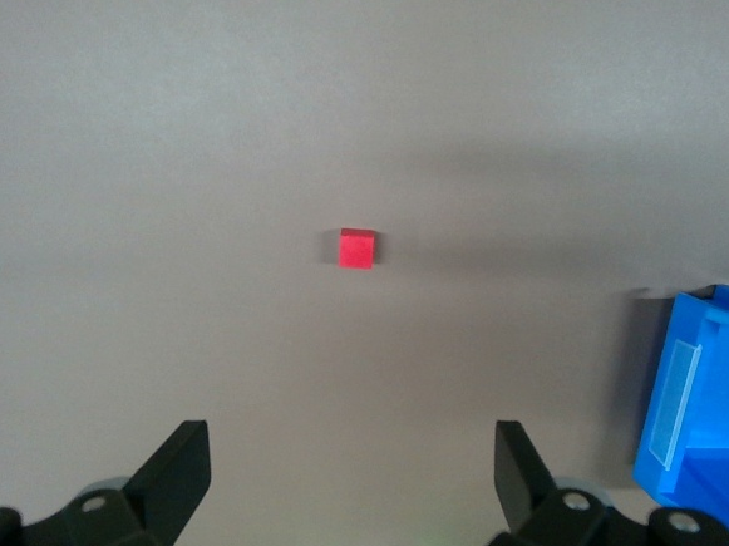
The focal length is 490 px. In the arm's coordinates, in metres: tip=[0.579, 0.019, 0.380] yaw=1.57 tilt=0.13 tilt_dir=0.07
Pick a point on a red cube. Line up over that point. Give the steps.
Red cube: pixel (356, 245)
Where the gripper would land: (370, 257)
Gap right in the image ≈ -0.014 m
Gap up in the image ≈ 0.012 m
Image right, in the arm's axes = (cos(yaw), sin(yaw)) = (cos(1.57), sin(1.57)) = (0.001, 1.000)
Image up, in the arm's axes = (-sin(yaw), cos(yaw)) = (-1.000, 0.001)
Move = gap right × image right + gap up × image up = -0.014 × (0.001, 1.000) + 0.012 × (-1.000, 0.001) = (-0.012, -0.014) m
Target = tip + move = (0.579, 0.019) + (-0.012, -0.014) = (0.567, 0.005) m
Length of the move = √((-0.012)² + (-0.014)²) = 0.018 m
Lined up already (within 0.02 m)? 0.018 < 0.02, so yes
